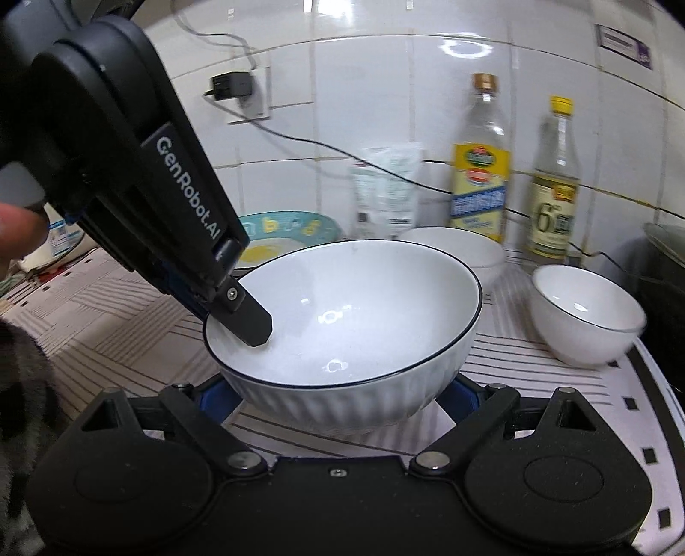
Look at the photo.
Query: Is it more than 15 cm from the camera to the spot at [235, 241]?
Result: No
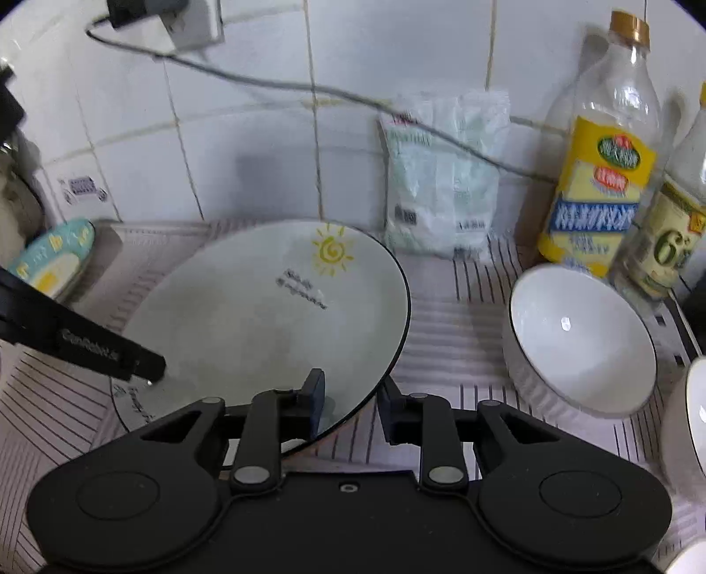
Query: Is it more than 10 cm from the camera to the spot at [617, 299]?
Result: Yes
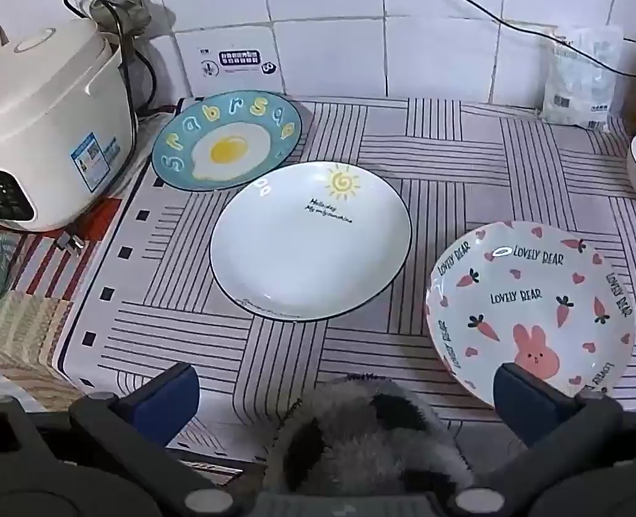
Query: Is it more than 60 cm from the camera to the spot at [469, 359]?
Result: No
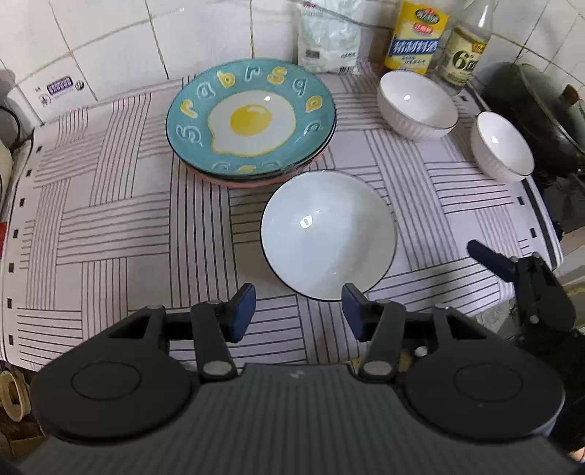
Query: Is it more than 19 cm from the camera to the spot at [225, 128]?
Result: Yes
